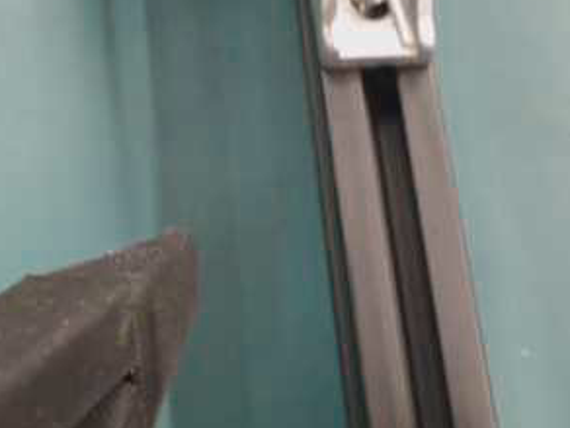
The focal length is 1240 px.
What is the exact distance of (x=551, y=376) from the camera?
22.3 centimetres

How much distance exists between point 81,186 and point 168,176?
0.053 feet

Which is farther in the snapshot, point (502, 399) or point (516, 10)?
point (516, 10)

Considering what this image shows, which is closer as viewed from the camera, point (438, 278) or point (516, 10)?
point (438, 278)

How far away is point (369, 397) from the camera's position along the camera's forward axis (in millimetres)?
182

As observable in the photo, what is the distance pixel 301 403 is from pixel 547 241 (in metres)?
0.058

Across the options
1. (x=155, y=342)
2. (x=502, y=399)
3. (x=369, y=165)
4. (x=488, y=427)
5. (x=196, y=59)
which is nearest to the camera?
(x=155, y=342)

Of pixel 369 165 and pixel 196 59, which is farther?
pixel 196 59

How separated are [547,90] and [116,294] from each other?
13.7 centimetres

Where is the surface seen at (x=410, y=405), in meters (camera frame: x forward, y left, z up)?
(0.183, -0.019, -0.028)

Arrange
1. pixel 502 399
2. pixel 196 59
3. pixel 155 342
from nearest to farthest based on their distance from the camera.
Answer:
1. pixel 155 342
2. pixel 502 399
3. pixel 196 59

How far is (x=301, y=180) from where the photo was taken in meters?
0.236

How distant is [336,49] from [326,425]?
0.064 meters

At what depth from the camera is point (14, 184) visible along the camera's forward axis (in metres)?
0.231

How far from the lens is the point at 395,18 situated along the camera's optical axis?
207 millimetres

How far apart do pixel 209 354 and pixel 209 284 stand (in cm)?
1.3

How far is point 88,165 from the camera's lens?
234 mm

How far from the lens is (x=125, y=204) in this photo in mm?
231

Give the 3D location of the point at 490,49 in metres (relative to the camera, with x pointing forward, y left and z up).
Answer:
(0.255, -0.043, 0.034)

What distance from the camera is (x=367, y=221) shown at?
19.5 centimetres

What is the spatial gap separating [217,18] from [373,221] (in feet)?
0.246

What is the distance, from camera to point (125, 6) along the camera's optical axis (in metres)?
0.251

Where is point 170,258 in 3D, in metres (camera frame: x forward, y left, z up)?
(0.160, 0.015, -0.006)
